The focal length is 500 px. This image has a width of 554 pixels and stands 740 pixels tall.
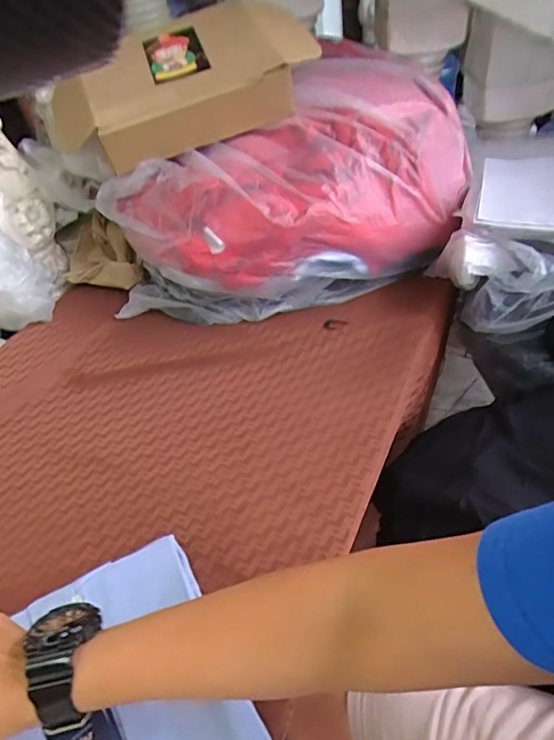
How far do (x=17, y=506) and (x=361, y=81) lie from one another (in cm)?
75.4

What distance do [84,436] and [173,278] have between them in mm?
251

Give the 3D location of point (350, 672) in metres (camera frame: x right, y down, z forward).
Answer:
(0.044, 0.181, 0.298)

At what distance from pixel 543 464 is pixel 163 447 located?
0.457 meters

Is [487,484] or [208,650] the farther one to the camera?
[487,484]

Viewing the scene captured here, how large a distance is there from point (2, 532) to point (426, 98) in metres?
0.823

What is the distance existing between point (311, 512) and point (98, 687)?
277 millimetres

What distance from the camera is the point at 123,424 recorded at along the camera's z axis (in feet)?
2.210

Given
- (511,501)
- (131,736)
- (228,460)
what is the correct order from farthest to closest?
(228,460)
(511,501)
(131,736)

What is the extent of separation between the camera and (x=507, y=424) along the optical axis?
626 millimetres

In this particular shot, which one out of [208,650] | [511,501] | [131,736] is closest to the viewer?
[208,650]

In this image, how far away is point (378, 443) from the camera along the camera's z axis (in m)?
0.597

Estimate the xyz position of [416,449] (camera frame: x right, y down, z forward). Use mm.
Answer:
(194, 111, 691)

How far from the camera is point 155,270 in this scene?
76.2 cm

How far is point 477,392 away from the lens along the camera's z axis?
1281 millimetres

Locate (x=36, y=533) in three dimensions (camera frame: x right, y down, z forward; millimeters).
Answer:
(-272, 185, 563)

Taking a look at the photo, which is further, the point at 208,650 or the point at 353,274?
the point at 353,274

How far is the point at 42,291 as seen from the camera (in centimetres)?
77.1

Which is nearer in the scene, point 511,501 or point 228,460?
point 511,501

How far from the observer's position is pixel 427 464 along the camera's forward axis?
645 millimetres

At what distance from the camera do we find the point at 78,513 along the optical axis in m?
0.578

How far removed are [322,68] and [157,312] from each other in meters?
0.452

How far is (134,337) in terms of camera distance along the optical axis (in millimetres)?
772
